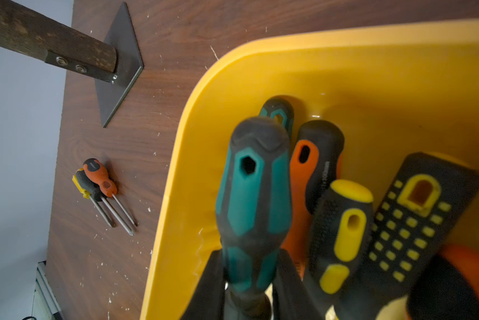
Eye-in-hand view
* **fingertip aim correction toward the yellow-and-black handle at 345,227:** 0.042 meters to the right and 0.023 meters up.
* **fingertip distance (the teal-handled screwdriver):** 0.049 meters.
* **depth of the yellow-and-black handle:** 0.085 meters.
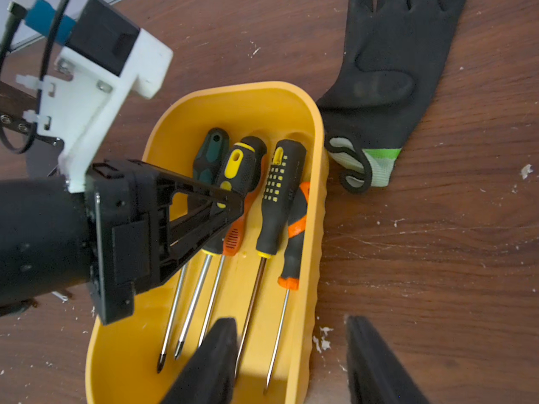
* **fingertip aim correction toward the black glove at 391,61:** 0.093 meters to the right and 0.057 meters up.
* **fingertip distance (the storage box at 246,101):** 0.187 meters.
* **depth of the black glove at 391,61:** 0.251 meters.
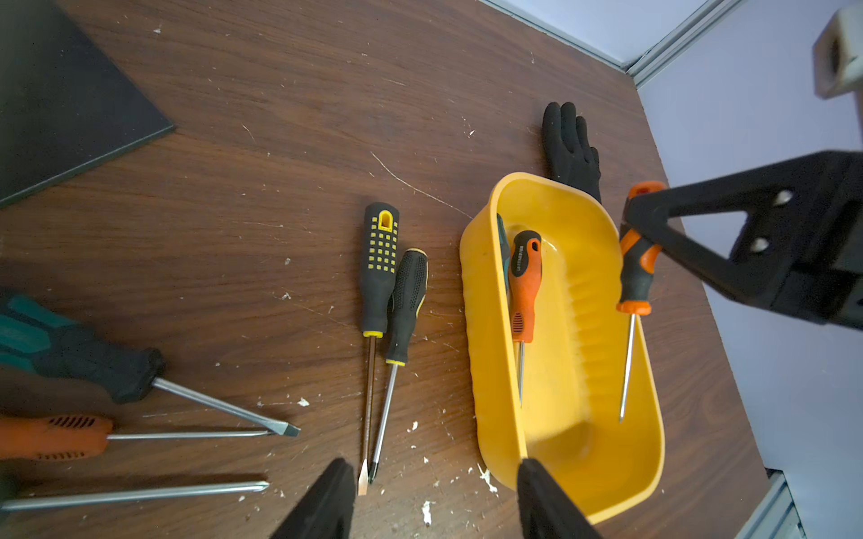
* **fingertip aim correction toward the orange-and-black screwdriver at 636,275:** 0.131 meters to the right and 0.009 meters up.
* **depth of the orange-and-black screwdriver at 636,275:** 0.195 meters.
